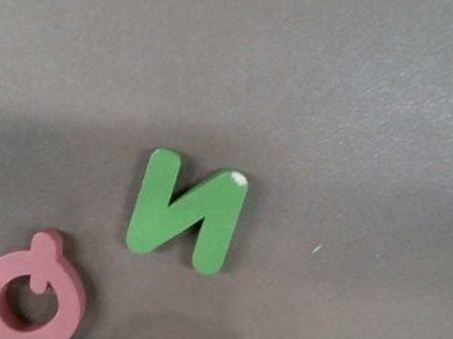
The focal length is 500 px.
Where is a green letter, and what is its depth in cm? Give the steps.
Location: (213, 204)
Endpoints: (138, 196), (233, 226)
Span in pixels = √((233 - 138)² + (226 - 196)²) = 100 px
Actual span ≈ 2.9 cm
Depth = focal length · actual span / span in pixels = 500 · 2.9 / 100 = 14.5 cm
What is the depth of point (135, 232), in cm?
14.4
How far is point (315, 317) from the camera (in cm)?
15.4
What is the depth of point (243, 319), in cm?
15.5
